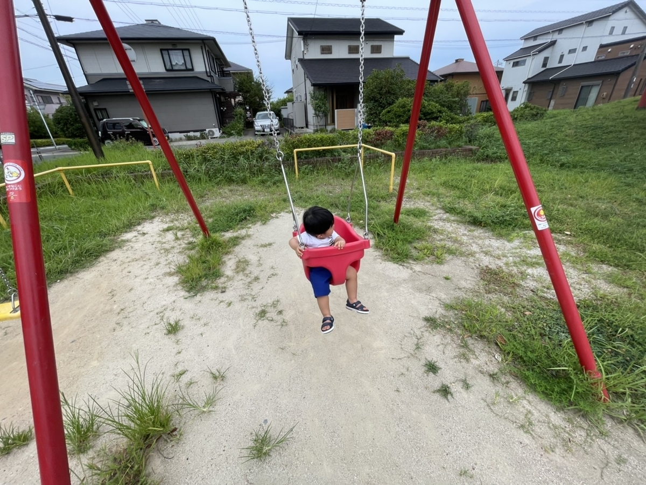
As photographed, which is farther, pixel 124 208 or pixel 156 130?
pixel 124 208

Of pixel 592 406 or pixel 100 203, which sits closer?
pixel 592 406

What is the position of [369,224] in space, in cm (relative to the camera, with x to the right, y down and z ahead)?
(64, -24, 371)

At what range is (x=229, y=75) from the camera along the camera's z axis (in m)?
24.1

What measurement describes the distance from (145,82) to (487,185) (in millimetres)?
18930

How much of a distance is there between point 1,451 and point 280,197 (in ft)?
13.8

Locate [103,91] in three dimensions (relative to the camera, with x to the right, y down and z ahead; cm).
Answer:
(-1173, -804, 1437)

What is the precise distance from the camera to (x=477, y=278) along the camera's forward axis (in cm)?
264

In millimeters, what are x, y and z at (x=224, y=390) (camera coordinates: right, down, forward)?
(-633, 952, 1730)

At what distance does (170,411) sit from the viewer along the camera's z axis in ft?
5.28

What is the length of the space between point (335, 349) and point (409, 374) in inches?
20.8

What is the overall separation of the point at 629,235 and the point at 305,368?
3883 mm

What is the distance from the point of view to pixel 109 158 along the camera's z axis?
6.55m

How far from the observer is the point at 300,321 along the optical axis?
226cm

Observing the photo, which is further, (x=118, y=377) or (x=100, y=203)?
(x=100, y=203)

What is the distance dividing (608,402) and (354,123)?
15.8 metres

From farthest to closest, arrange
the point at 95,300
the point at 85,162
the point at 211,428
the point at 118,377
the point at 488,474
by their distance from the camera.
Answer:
the point at 85,162 → the point at 95,300 → the point at 118,377 → the point at 211,428 → the point at 488,474

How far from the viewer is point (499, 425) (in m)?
1.46

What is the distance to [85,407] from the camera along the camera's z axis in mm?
1667

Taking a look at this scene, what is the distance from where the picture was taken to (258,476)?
1.31 metres

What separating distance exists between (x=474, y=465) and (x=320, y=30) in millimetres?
19580

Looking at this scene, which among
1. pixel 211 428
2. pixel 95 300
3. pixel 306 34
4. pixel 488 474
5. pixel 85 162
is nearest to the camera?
pixel 488 474

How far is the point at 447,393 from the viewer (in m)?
1.63
